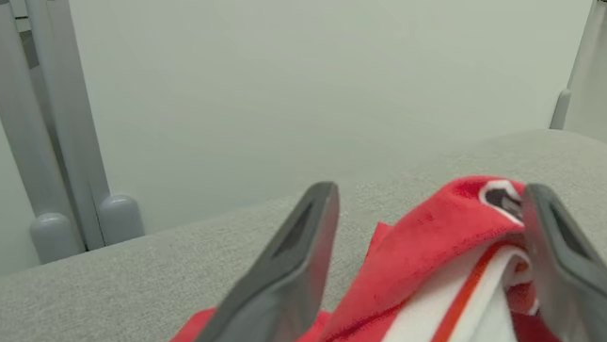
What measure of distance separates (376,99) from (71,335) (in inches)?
21.98

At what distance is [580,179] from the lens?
40.6 centimetres

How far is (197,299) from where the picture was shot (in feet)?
0.911

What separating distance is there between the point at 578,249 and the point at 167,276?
26.3 cm

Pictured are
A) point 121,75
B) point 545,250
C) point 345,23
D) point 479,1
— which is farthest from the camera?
point 479,1

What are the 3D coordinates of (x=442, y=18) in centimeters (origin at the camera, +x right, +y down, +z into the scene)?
(22.2, -24.8, 71.3)

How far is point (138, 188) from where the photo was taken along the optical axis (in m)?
0.620

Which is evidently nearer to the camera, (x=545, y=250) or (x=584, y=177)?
(x=545, y=250)

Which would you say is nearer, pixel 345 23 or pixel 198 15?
pixel 198 15

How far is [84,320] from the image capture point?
270mm

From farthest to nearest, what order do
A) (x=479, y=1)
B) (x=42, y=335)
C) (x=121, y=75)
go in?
1. (x=479, y=1)
2. (x=121, y=75)
3. (x=42, y=335)

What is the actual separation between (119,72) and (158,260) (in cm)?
30.0

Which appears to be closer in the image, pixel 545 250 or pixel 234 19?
pixel 545 250

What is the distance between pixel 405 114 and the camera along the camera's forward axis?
0.773 m

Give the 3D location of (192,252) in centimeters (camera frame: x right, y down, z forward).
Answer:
(-6.9, 5.3, 32.1)

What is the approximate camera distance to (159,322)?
0.265 meters

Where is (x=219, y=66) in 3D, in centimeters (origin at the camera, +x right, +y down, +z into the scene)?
(-9.6, -12.6, 59.2)

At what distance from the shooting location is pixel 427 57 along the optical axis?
2.420ft

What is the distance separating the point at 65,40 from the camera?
0.513 meters

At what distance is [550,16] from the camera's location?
83.8cm

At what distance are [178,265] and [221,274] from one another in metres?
0.031

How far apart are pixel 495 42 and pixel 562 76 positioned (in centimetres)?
28.1
